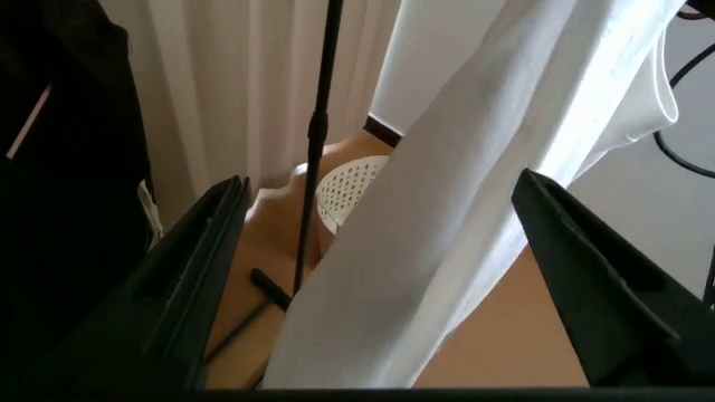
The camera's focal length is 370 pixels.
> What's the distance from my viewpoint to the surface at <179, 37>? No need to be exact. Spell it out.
twenty-eight inches
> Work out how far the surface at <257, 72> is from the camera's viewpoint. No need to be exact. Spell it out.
thirty-seven inches
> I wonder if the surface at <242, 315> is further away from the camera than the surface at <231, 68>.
yes
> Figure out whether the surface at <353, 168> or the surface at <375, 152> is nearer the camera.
the surface at <353, 168>
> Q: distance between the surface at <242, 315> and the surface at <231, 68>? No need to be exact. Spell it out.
thirty inches
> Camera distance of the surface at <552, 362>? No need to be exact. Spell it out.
forty-seven inches
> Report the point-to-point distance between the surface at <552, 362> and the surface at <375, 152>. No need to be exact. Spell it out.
forty-two inches
